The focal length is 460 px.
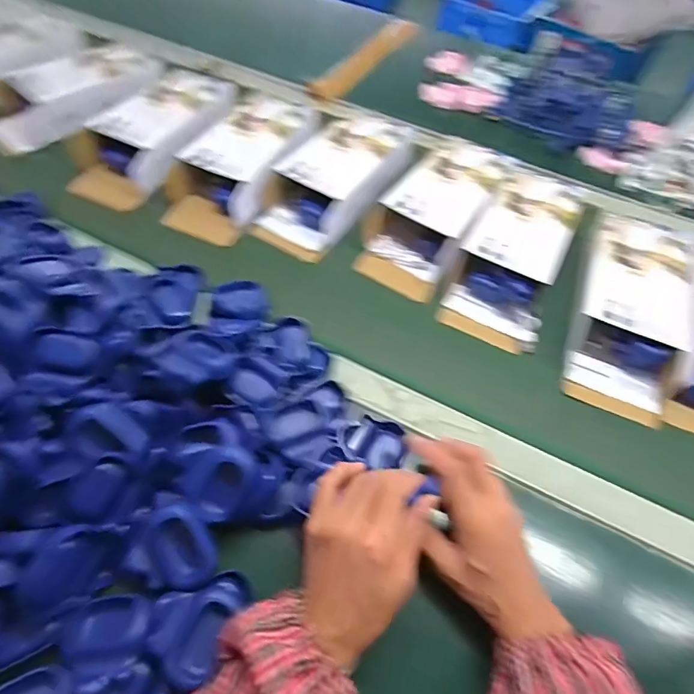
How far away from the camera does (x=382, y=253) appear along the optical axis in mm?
569

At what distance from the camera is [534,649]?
310 millimetres

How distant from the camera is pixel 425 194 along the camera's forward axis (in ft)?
1.867

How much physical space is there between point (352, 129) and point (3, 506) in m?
0.561

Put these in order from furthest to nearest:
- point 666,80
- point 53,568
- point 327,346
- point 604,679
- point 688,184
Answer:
point 666,80, point 688,184, point 327,346, point 53,568, point 604,679

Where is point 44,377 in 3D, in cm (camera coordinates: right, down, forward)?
(-24.4, 2.4, 37.3)

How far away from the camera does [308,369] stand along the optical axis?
0.446 metres

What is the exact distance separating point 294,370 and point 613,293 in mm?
348

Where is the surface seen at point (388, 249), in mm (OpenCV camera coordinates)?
(51, -120, 569)

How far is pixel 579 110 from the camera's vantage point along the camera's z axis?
2.327 ft

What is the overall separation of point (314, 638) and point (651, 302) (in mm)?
456

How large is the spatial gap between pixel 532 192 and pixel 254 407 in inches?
16.84

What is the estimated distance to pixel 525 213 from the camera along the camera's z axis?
0.554 m

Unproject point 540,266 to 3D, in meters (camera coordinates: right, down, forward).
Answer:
(0.216, -0.090, 0.515)

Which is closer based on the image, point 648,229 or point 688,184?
point 648,229

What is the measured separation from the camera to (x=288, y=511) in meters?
0.381

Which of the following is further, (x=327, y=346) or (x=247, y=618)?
(x=327, y=346)

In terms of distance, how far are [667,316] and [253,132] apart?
533 mm

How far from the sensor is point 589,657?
0.302 meters

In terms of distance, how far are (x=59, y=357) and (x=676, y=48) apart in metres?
2.469

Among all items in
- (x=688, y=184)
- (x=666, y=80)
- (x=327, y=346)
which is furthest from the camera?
(x=666, y=80)

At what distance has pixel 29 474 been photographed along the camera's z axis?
0.352 meters

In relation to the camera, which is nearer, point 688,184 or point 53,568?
point 53,568
